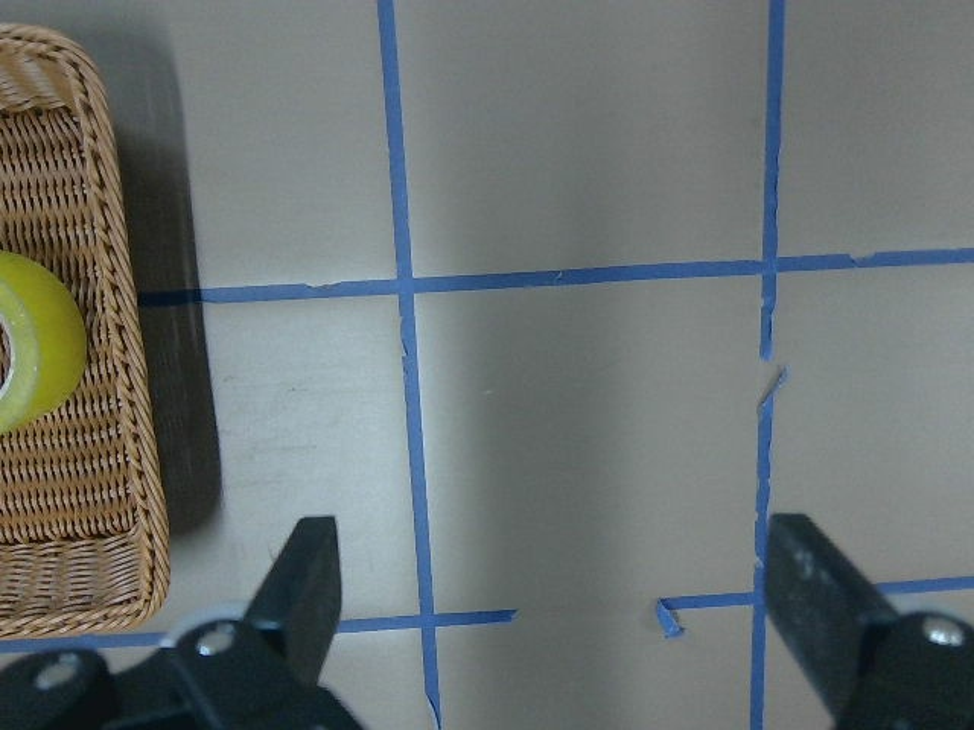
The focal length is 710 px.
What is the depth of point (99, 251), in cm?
38.8
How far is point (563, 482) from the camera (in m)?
0.488
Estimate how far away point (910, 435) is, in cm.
49.5
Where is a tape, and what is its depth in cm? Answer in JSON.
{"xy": [41, 320], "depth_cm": 41.0}
